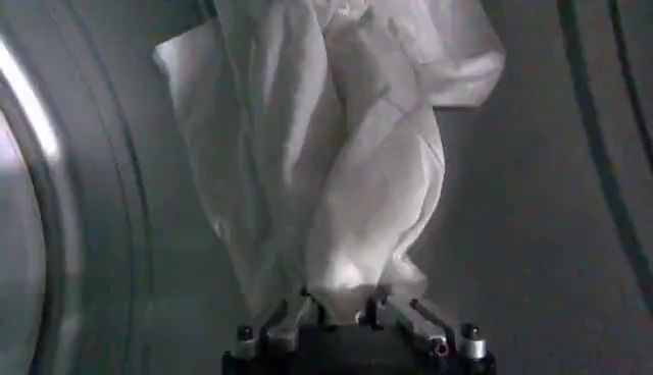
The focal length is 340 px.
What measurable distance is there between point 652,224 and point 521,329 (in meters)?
0.101

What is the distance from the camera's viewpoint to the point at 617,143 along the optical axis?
0.701ft

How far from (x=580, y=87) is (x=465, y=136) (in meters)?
0.078

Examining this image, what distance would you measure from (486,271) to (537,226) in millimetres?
44

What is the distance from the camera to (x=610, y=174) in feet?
0.701

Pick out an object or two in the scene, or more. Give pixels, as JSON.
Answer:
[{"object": "white clothes", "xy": [337, 153]}, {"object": "grey drum", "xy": [93, 205]}]

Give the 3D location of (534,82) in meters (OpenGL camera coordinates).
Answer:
(0.143, 0.072, -0.227)

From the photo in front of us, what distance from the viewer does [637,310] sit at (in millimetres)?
201

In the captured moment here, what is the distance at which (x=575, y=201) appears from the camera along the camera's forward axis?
217 mm

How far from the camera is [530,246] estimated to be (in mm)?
221

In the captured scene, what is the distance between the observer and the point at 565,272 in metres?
0.214

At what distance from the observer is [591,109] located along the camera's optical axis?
8.62 inches

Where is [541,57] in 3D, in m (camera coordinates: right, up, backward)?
(0.147, 0.089, -0.227)

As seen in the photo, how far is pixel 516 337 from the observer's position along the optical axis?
21.6 cm
